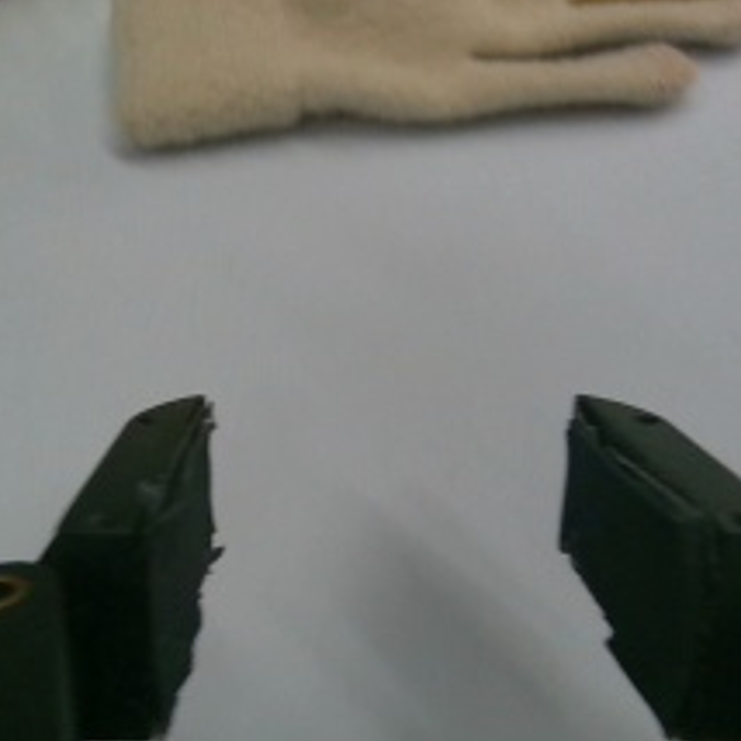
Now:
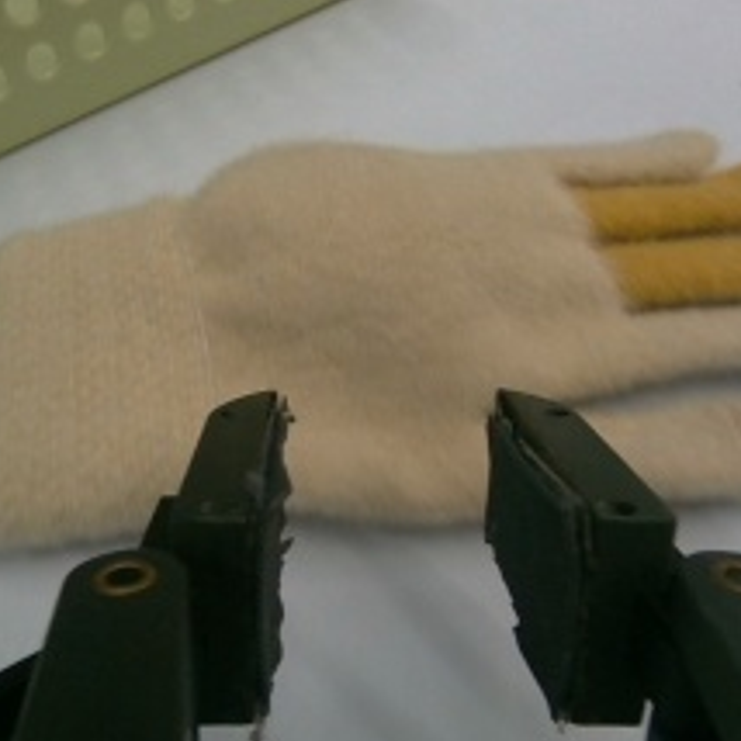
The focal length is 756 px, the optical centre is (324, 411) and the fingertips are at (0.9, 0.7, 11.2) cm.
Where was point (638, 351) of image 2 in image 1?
[577, 23]
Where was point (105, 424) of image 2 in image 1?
[219, 56]
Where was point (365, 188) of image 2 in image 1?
out of view
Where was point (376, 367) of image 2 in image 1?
[399, 25]
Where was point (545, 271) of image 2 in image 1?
out of view
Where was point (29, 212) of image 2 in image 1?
out of view
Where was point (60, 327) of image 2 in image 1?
[181, 8]
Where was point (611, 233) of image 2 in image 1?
out of view
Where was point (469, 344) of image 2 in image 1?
[462, 11]
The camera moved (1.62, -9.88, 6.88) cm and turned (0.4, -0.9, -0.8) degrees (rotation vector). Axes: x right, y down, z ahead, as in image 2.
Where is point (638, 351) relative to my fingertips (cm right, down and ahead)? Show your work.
Match in image 1: (577, 23)
Lens distortion: small
Corrected for the turn = (577, 23) rotated by (-0.4, 0.9, 0.8) degrees = (595, 31)
Parallax in y = 31 - 351 = -320 px
Pixels from centre = 31 - 411 = -380 px
Depth = (focal length × move down - pixels from centre × move ahead) / parallax = (756 × (-9.88) - (-380) × 6.88) / (-320) = (-7469.28 - (-2614.4)) / (-320) = -4854.88 / (-320) = 15.2 cm
Right of the camera = (x - centre x) × depth / focal length = (638 - 324) × 15.2 / 756 = 6.3 cm
Down from the camera = (y - centre y) × depth / focal length = (351 - 411) × 15.2 / 756 = -1.2 cm
From the fingertips = (right, down, depth) - fingertips = (6.3, -1.2, 15.2) - (0.9, 0.7, 11.2) = (5.4, -1.9, 4.0) cm
Would the fingertips close on that exact spot? no
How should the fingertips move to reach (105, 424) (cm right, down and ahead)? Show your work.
Match in image 1: (219, 56)
Lens distortion: small
Corrected for the turn = (219, 56) rotated by (-0.4, 0.9, 0.8) degrees = (236, 62)
Parallax in y = 62 - 424 = -362 px
Pixels from centre = 62 - 411 = -349 px
Depth = (focal length × move down - pixels from centre × move ahead) / parallax = (756 × (-9.88) - (-349) × 6.88) / (-362) = (-7469.28 - (-2401.12)) / (-362) = -5068.16 / (-362) = 14.0 cm
Right of the camera = (x - centre x) × depth / focal length = (105 - 324) × 14.0 / 756 = -4.1 cm
Down from the camera = (y - centre y) × depth / focal length = (424 - 411) × 14.0 / 756 = 0.2 cm
From the fingertips = (right, down, depth) - fingertips = (-4.1, 0.2, 14.0) - (0.9, 0.7, 11.2) = (-5.0, -0.5, 2.8) cm
Would the fingertips close on that exact spot? no
